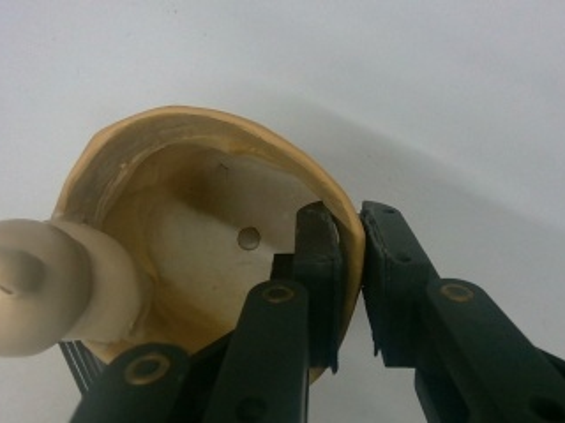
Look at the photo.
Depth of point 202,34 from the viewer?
About 7.0 inches from the camera.

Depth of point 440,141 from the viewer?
About 6.1 inches from the camera.

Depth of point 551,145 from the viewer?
About 5.8 inches from the camera.

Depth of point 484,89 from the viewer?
About 6.0 inches from the camera.

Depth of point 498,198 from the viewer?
About 5.9 inches from the camera.

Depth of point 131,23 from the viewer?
About 7.3 inches from the camera.

